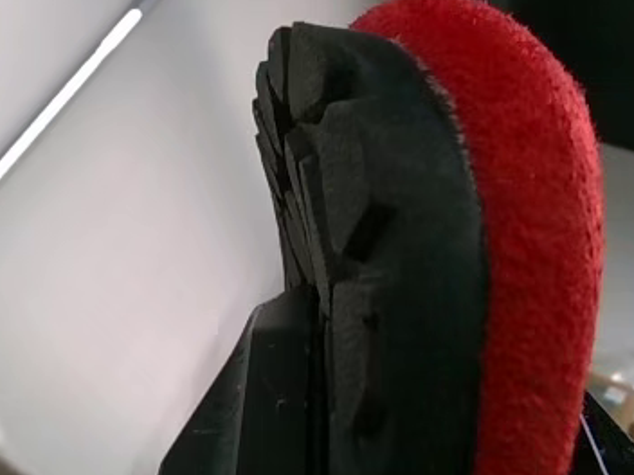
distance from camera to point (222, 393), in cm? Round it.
Roughly 7 cm.
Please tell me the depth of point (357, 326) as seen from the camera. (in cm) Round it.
Roughly 6 cm.
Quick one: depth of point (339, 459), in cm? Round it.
Roughly 6 cm.
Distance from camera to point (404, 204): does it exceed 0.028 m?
Yes.
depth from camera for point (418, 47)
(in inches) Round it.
Roughly 3 in.
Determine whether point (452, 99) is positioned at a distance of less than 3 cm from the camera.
No.
